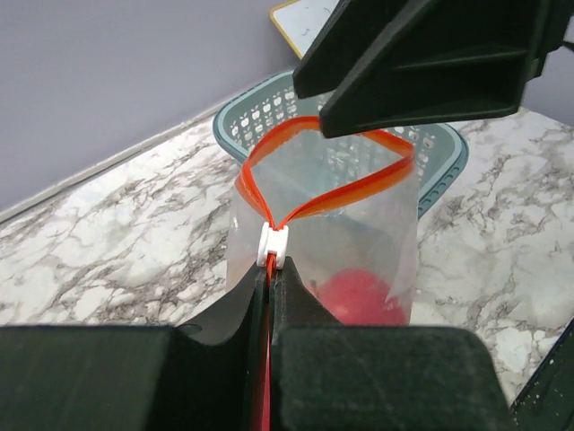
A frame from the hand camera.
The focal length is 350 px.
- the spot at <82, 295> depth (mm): 503
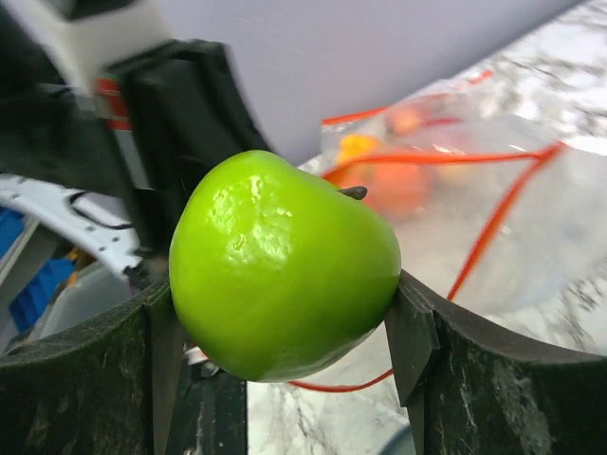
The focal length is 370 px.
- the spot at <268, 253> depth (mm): 99
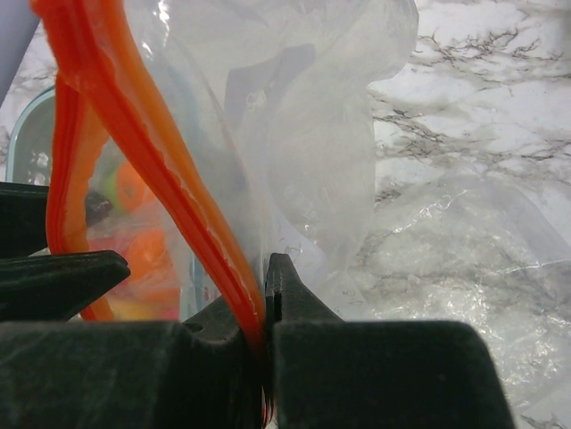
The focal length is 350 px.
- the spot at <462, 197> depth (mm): 387
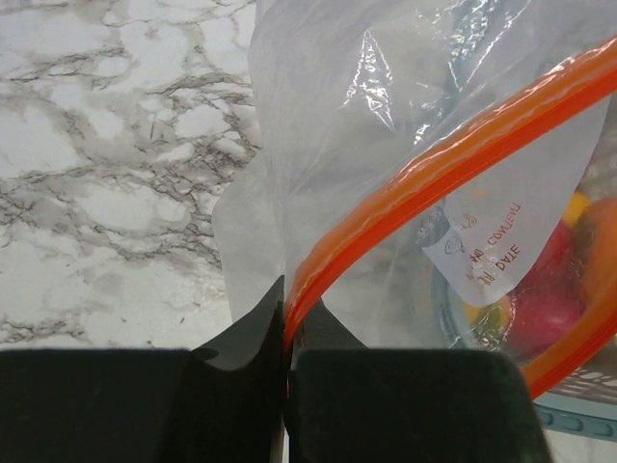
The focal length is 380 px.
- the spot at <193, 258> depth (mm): 371
